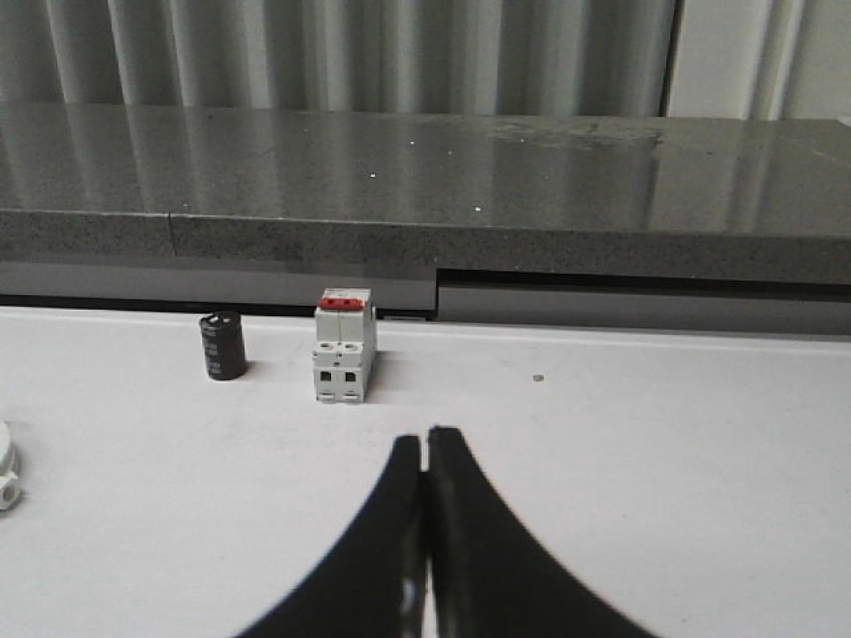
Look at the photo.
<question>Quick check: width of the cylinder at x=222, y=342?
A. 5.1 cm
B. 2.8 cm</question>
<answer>B</answer>
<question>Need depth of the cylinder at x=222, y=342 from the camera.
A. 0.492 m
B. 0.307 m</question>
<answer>A</answer>
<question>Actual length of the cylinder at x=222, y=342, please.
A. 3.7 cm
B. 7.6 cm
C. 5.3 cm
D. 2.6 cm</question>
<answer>C</answer>
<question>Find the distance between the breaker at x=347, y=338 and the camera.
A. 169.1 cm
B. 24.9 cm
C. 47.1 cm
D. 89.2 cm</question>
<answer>C</answer>
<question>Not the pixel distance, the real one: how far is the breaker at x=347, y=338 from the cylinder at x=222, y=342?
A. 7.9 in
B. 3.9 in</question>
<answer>B</answer>
